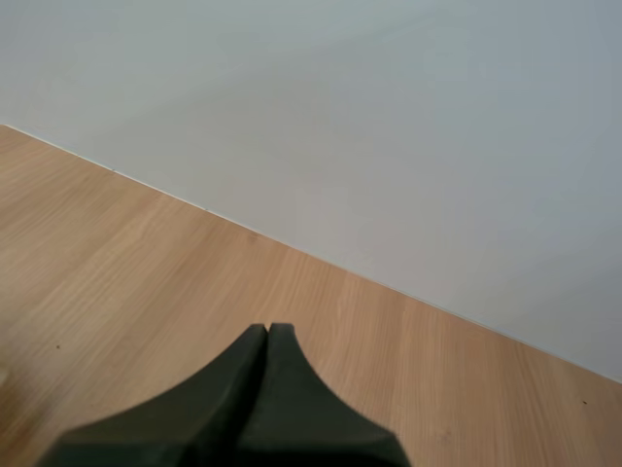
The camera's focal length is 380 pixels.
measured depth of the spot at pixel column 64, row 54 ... 0.422m
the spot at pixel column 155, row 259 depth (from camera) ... 0.409m
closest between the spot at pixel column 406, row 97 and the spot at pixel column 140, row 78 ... the spot at pixel column 406, row 97
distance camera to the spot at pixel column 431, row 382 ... 0.382m
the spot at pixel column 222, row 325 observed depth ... 0.373m
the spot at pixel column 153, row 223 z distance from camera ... 0.443m
